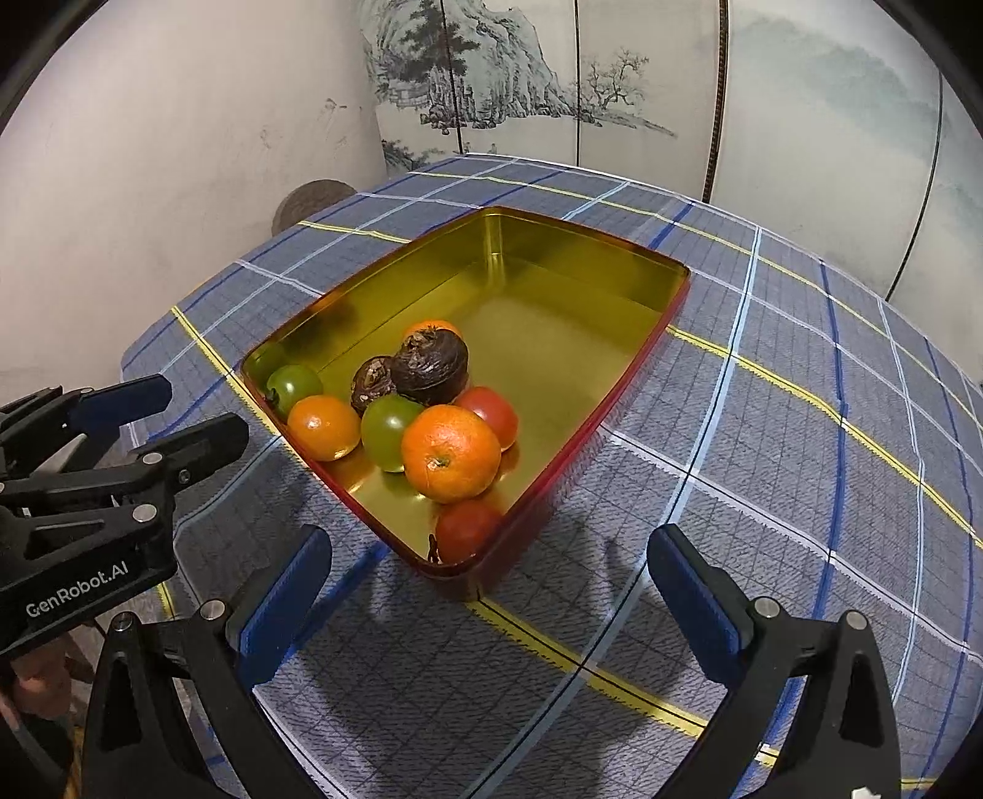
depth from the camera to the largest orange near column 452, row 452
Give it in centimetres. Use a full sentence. The distance from the camera to the largest orange near column 452, row 452 is 14.1 cm.
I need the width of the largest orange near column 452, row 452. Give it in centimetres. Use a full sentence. The largest orange near column 452, row 452 is roughly 3.8 cm across.
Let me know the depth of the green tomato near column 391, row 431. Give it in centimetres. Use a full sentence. Looking through the camera, the green tomato near column 391, row 431 is about 16.7 cm away.
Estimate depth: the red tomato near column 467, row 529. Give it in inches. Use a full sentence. The estimated depth of the red tomato near column 467, row 529 from the camera is 5.5 in.
